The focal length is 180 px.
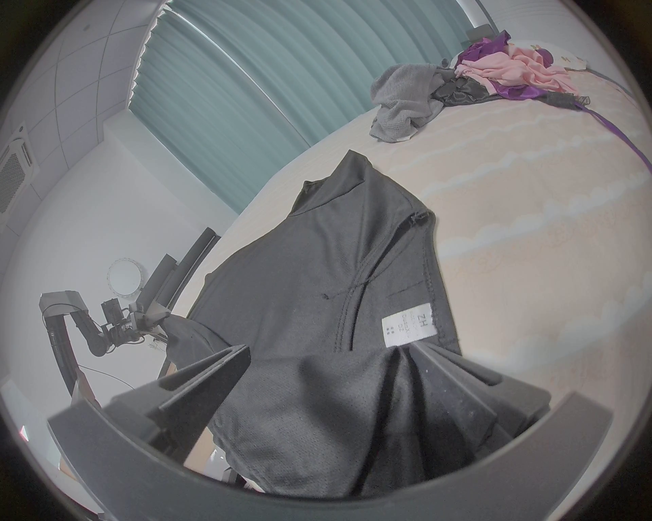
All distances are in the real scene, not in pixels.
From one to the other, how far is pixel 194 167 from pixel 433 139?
9.348ft

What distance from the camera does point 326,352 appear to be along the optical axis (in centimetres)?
11.4

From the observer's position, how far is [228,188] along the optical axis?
217.1 cm

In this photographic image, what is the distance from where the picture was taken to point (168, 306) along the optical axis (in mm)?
1645

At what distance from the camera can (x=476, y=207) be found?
0.106 m

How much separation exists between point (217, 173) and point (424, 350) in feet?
8.905

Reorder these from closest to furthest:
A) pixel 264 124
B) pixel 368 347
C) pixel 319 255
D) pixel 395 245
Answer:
pixel 368 347, pixel 395 245, pixel 319 255, pixel 264 124

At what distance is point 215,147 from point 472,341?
253.6cm

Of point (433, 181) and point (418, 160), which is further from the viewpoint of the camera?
point (418, 160)

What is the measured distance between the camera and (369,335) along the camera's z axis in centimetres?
10.4

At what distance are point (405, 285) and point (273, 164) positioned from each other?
205.0 centimetres

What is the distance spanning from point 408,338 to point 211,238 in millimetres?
2658

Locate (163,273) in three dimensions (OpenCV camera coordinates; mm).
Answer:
(-1986, 159, 1670)

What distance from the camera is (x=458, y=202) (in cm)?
12.0

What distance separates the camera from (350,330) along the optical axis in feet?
0.374

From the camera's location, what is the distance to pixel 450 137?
17.9cm

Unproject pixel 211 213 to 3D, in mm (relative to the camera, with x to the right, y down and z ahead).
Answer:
(-1638, -677, 2198)

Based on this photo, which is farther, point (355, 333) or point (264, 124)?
point (264, 124)

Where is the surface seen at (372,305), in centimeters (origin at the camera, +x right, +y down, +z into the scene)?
(3.2, 3.1, 11.7)

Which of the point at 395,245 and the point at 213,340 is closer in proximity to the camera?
the point at 395,245

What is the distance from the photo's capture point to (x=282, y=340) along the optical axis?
0.482 feet

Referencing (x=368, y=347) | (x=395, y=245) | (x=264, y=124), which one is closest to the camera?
(x=368, y=347)

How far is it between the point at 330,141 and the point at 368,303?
2.840 ft
